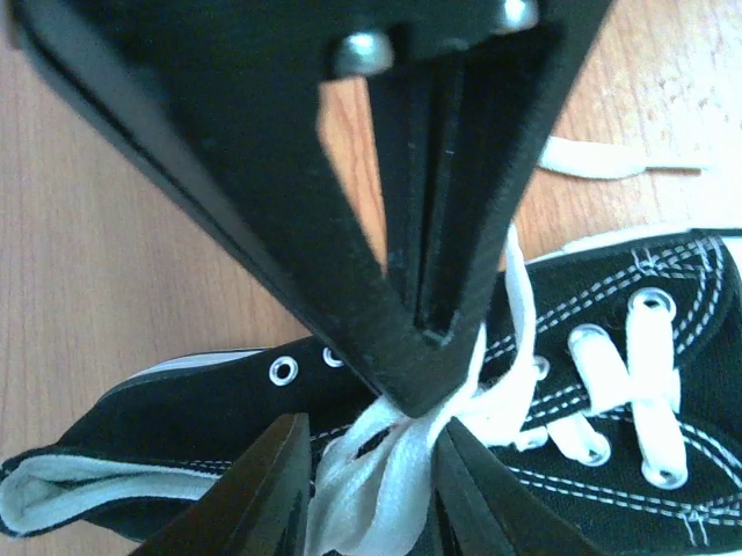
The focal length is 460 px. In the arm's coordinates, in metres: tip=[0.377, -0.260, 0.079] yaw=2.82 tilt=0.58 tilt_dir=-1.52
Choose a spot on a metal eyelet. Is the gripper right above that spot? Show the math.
Metal eyelet: pixel (284, 370)
Where the gripper would land: (370, 443)
Gap right in the picture: about -0.033 m
Gap up in the picture: about 0.012 m
Picture right, in the arm's axes = (cos(yaw), sin(yaw)) = (cos(2.82), sin(2.82)) = (-0.949, 0.316)
Picture up, in the arm's axes = (-sin(yaw), cos(yaw)) = (-0.316, -0.949)
Move = gap right * picture right + gap up * picture up = -0.033 * (-0.949, 0.316) + 0.012 * (-0.316, -0.949) = (0.028, -0.022) m
New position = tip + move = (0.377, -0.260) + (0.028, -0.022) = (0.405, -0.282) m
Length of the move = sqrt(0.028^2 + (-0.022)^2) = 0.036 m
Lined up (within 0.02 m)? 0.036 >= 0.02, so no
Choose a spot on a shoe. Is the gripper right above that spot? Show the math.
Shoe: pixel (164, 434)
Where the gripper would land: (370, 443)
Gap right in the picture: about -0.069 m
Gap up in the picture: about -0.007 m
Picture right, in the arm's axes = (cos(yaw), sin(yaw)) = (cos(2.82), sin(2.82)) = (-0.949, 0.316)
Picture up, in the arm's axes = (-sin(yaw), cos(yaw)) = (-0.316, -0.949)
Move = gap right * picture right + gap up * picture up = -0.069 * (-0.949, 0.316) + (-0.007) * (-0.316, -0.949) = (0.068, -0.015) m
New position = tip + move = (0.377, -0.260) + (0.068, -0.015) = (0.445, -0.275) m
Length of the move = sqrt(0.068^2 + (-0.015)^2) = 0.070 m
Lined up (within 0.02 m)? 0.070 >= 0.02, so no
